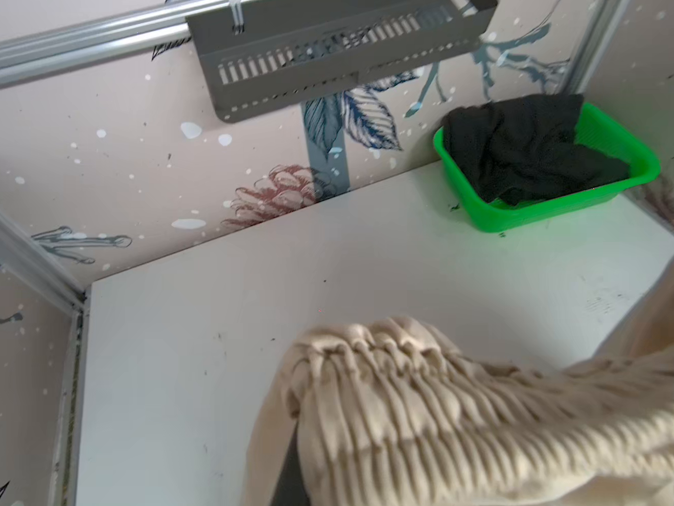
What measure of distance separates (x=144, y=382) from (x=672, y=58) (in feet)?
3.570

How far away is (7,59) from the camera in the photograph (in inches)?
15.58

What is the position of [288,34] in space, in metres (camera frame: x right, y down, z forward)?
(-0.072, -0.300, 0.484)

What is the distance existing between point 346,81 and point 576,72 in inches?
26.39

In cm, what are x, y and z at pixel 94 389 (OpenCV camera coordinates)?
(-41.2, 21.5, 58.4)

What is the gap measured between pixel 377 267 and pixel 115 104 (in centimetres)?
51.6

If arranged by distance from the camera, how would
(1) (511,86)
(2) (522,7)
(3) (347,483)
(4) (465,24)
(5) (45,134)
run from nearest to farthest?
(3) (347,483)
(4) (465,24)
(5) (45,134)
(2) (522,7)
(1) (511,86)

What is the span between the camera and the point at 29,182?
1.743 ft

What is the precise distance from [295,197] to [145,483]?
1.768ft

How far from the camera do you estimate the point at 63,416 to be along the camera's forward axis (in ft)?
2.001

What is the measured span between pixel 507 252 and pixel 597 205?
0.781ft

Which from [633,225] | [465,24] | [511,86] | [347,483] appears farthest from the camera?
[511,86]

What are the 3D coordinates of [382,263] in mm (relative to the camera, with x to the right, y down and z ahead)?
(90, 16, 693)

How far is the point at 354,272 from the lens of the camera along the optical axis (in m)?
0.684

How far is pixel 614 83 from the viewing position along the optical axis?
2.463 ft

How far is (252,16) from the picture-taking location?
1.466 feet

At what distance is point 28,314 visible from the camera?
0.600 meters

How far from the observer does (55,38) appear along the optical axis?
404 mm

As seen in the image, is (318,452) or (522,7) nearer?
(318,452)

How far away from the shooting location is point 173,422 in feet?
1.804

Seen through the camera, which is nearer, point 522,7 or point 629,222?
point 522,7

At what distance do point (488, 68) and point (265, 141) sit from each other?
499 mm

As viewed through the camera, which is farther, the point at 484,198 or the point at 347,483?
the point at 484,198
